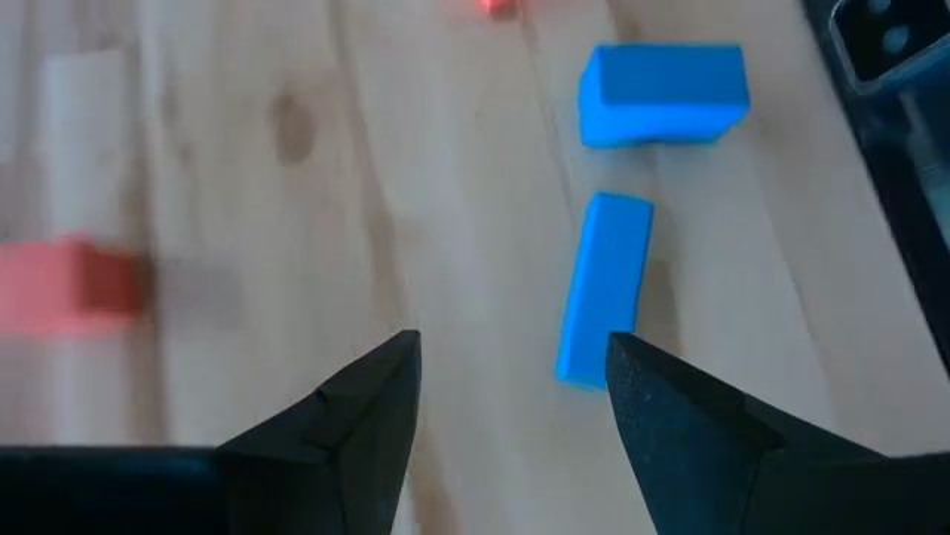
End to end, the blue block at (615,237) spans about 78 millimetres.
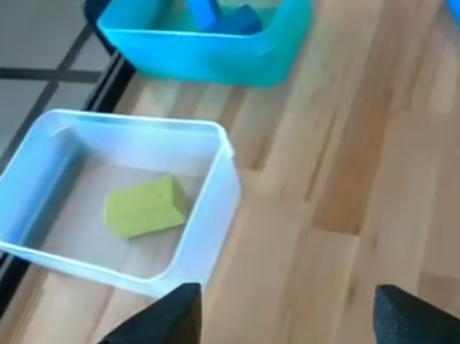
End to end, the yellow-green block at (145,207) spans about 67 millimetres.
